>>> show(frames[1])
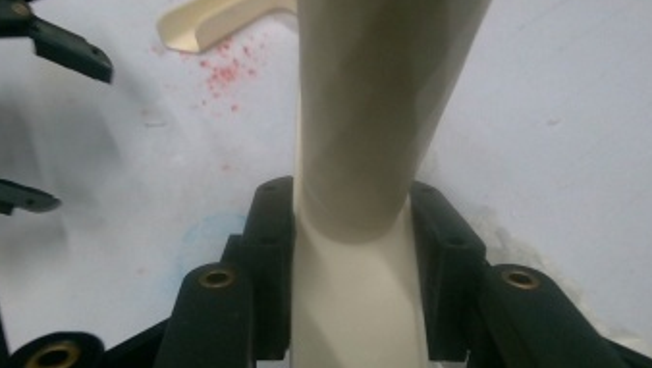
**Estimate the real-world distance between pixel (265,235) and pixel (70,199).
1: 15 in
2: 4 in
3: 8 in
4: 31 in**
3

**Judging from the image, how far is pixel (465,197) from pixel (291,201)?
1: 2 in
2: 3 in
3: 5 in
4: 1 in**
3

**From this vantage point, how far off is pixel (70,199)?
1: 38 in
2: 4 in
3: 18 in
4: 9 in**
4

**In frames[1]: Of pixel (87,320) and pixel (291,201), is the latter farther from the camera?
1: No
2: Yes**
1

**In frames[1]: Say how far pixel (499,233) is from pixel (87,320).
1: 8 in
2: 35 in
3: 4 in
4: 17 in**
1

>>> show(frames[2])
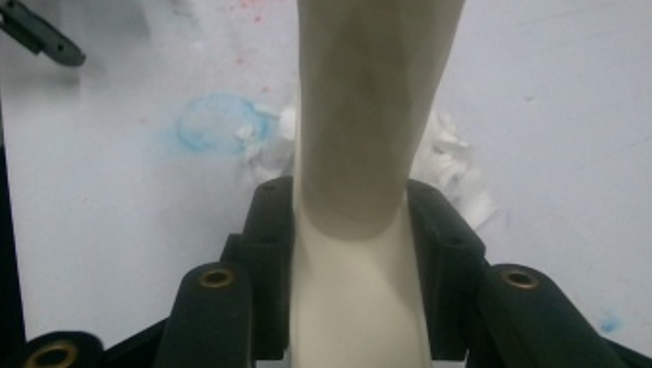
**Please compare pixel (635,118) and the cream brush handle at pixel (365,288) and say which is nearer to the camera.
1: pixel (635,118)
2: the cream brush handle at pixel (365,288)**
2

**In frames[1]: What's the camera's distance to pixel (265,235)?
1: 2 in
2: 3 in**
2

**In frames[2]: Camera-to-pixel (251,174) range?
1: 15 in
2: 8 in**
2

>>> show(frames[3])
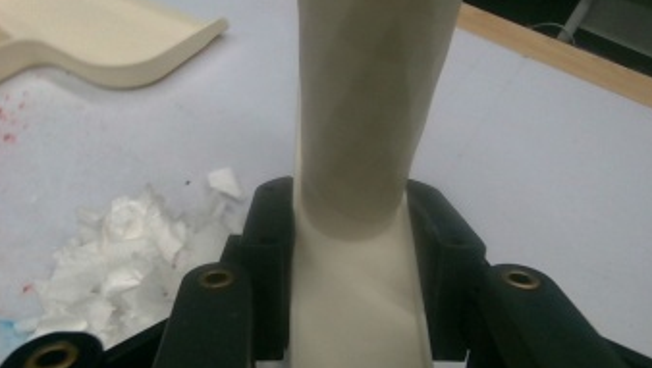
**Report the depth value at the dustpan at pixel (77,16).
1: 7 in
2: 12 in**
2

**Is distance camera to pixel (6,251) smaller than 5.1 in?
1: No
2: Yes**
1

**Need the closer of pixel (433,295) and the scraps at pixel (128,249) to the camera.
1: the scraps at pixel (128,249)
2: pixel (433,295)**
2

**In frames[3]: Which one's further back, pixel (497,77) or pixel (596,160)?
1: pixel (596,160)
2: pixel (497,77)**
2

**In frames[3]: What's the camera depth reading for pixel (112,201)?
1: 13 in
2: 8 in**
2

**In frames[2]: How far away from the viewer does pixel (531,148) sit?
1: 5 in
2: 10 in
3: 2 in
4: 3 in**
2

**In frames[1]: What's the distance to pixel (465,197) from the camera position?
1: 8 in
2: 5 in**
1

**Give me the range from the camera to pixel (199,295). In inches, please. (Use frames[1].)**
3 in

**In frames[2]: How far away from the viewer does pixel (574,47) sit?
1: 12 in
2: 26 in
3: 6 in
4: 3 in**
1

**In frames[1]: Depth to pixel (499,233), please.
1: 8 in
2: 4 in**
1

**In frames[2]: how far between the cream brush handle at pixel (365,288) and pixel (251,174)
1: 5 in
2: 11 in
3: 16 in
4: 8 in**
1

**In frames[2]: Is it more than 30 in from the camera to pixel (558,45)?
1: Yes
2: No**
2

